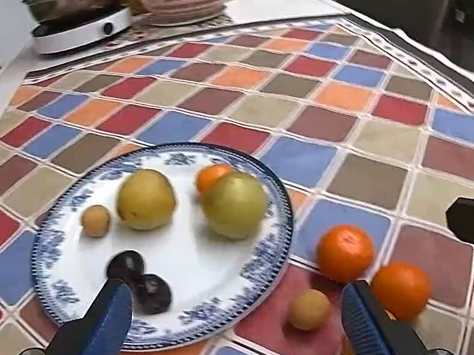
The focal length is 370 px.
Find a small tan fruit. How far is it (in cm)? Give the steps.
Pixel: (308, 312)
Opposite edges: (293, 326), (325, 295)
Apparent size = sqrt((325 - 293)^2 + (326 - 295)^2) = 45 px
Real size: about 2.8 cm
Distance = focal length * real size / apparent size = 370 * 2.8 / 45 = 23.0 cm
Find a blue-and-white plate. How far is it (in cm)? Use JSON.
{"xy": [218, 280], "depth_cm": 25.8}
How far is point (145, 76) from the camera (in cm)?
55.9
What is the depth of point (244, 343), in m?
0.22
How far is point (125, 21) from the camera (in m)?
0.76
